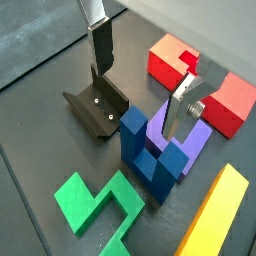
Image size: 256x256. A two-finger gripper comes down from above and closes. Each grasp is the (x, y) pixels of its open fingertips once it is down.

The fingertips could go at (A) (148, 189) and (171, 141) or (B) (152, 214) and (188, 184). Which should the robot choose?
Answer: A

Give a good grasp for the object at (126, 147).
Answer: [[124, 164], [159, 130]]

